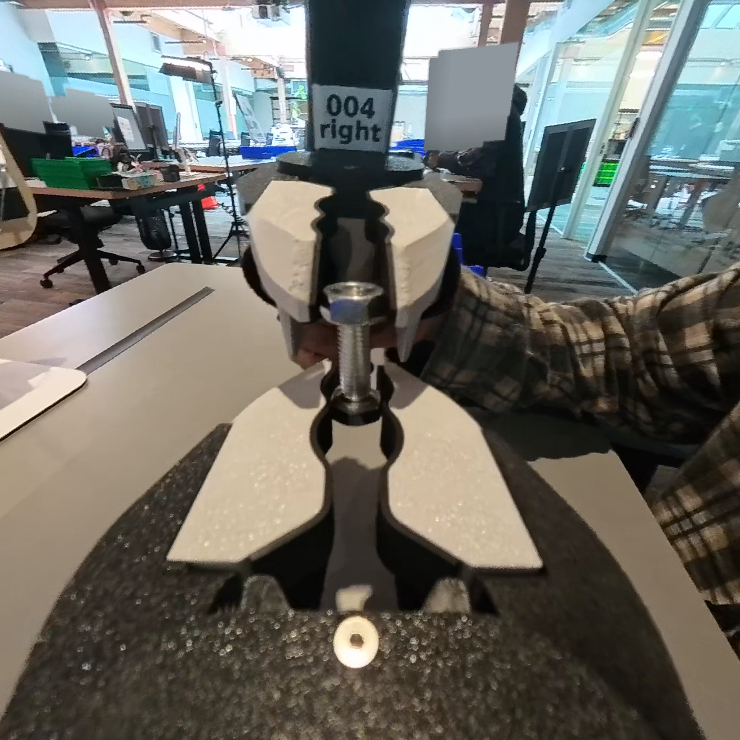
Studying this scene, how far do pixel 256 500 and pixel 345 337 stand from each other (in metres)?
0.050

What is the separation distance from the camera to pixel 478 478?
0.262ft

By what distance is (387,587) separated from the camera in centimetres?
22.5

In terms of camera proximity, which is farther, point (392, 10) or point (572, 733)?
point (392, 10)

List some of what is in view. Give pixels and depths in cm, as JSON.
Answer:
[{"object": "desk", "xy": [69, 452], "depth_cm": 31.1}]

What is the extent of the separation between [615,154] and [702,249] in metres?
1.953

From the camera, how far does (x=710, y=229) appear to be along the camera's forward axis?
2.885m

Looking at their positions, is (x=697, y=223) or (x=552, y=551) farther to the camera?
(x=697, y=223)

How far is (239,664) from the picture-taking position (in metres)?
0.044

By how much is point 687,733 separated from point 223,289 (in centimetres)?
73.7

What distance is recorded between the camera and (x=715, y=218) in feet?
9.432

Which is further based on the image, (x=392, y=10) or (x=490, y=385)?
(x=490, y=385)

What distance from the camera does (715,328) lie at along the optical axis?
0.923 ft

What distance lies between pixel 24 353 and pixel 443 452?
0.585 metres

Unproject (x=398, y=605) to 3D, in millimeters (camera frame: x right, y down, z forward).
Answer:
(18, 149, 216)

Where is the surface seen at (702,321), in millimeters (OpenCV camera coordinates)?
(254, -35, 287)

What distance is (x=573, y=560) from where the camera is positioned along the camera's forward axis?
0.063m

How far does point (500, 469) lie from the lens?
82 mm
